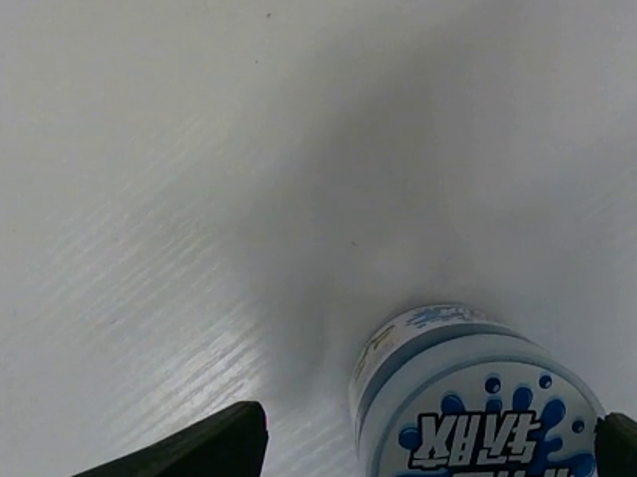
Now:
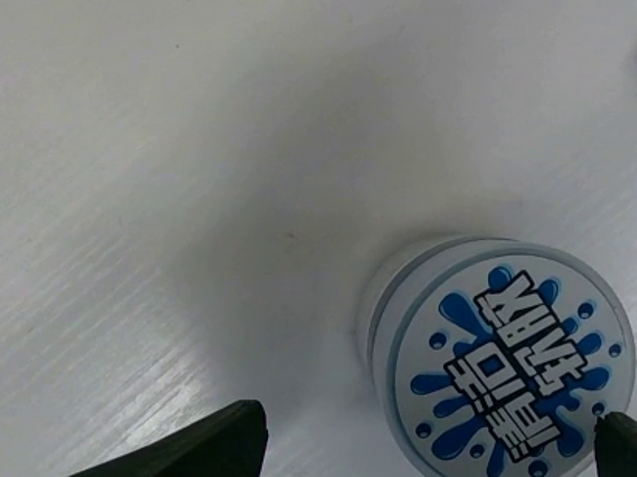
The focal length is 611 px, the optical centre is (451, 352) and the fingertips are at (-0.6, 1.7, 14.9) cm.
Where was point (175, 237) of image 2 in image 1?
[247, 240]
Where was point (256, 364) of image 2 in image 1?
[309, 362]
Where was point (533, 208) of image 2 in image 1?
[588, 225]
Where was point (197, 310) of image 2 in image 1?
[264, 310]
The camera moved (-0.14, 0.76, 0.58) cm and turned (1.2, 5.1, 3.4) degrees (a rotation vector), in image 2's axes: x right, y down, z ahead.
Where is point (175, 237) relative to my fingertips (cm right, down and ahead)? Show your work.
Match in image 1: (247, 240)
Lens distortion: small
Without the rotation = (247, 240) rotated by (-1.2, -5.1, -3.4) degrees = (179, 264)
Disparity in y = 264 − 237 = 27 px
Pixels from centre = 264 − 352 = -88 px
Depth = (focal length × move down − pixels from centre × move ahead) / disparity = (611 × 0.76 − (-88) × 0.58) / 27 = (464.36 − (-51.04)) / 27 = 515.4 / 27 = 19.1 cm
Right of the camera = (x − centre x) × depth / focal length = (175 − 451) × 19.1 / 611 = -8.6 cm
Down from the camera = (y − centre y) × depth / focal length = (237 − 352) × 19.1 / 611 = -3.6 cm
Offset = (right, down, depth) − fingertips = (-8.6, -3.6, 19.1) − (-0.6, 1.7, 14.9) = (-8.0, -5.3, 4.2) cm
Between the fingers? no
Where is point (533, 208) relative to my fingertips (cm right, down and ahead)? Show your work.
Match in image 1: (588, 225)
Lens distortion: small
Without the rotation = (588, 225) rotated by (-1.2, -5.1, -3.4) degrees = (524, 234)
Disparity in y = 234 − 208 = 26 px
Pixels from centre = 234 − 352 = -118 px
Depth = (focal length × move down − pixels from centre × move ahead) / disparity = (611 × 0.76 − (-118) × 0.58) / 26 = (464.36 − (-68.44)) / 26 = 532.8 / 26 = 20.5 cm
Right of the camera = (x − centre x) × depth / focal length = (533 − 451) × 20.5 / 611 = 2.8 cm
Down from the camera = (y − centre y) × depth / focal length = (208 − 352) × 20.5 / 611 = -4.8 cm
Offset = (right, down, depth) − fingertips = (2.8, -4.8, 20.5) − (-0.6, 1.7, 14.9) = (3.4, -6.5, 5.6) cm
Between the fingers? no
